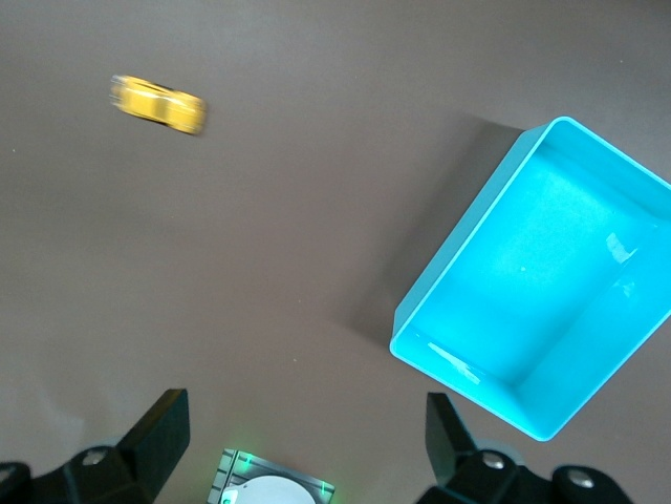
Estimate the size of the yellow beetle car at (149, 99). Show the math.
Actual size ≈ 12.9 cm
Opposite edges: (112, 87), (204, 119)
Size in the image = √((204 - 112)² + (119 - 87)²) = 97 px
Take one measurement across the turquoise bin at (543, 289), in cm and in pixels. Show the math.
Actual size ≈ 32.2 cm
Opposite edges: (470, 399), (638, 163)
Size in the image = √((638 - 470)² + (399 - 163)²) = 290 px
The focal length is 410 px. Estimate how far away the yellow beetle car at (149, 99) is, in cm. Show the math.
Depth = focal length · actual size / size in the image = 410 · 12.9 / 97 = 54.5 cm
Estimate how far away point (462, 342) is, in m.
0.587
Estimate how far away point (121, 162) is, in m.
0.555
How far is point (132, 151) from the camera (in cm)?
55.0
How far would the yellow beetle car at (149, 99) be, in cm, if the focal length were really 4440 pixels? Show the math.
Depth = focal length · actual size / size in the image = 4440 · 12.9 / 97 = 590.5 cm
